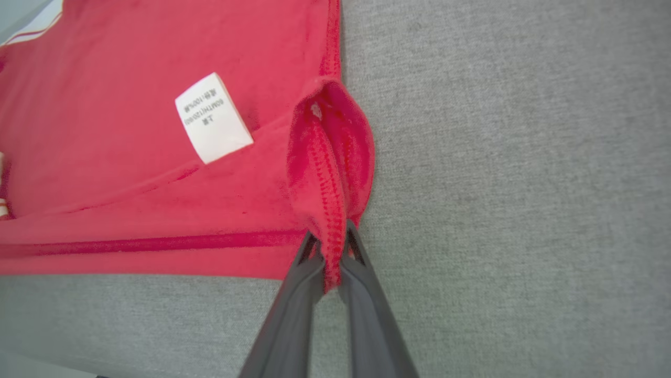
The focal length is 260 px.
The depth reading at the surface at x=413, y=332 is 4 inches.
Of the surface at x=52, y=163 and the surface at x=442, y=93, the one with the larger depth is the surface at x=52, y=163.
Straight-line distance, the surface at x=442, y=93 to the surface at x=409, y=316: 4 inches.
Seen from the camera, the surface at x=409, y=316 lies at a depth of 4 inches.
